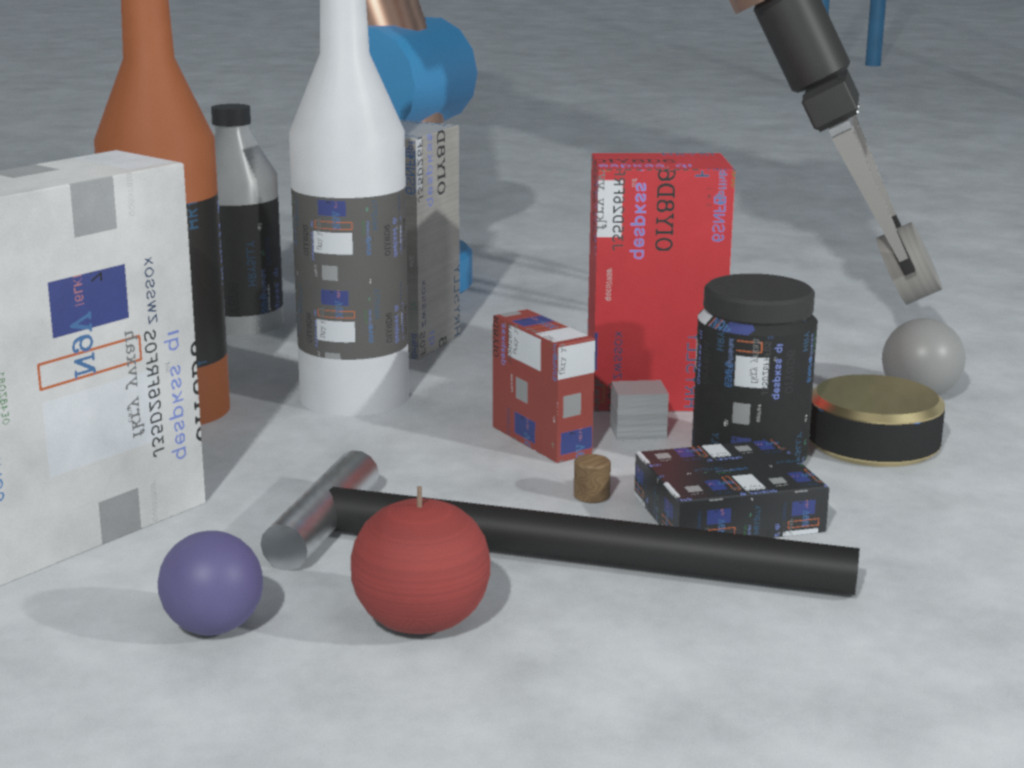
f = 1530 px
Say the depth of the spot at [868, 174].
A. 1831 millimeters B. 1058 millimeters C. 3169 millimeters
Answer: B
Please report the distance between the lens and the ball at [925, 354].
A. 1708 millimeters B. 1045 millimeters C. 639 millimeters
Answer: B
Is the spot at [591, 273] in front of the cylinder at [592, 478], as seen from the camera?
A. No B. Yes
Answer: A
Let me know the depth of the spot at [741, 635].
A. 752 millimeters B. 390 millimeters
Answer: A
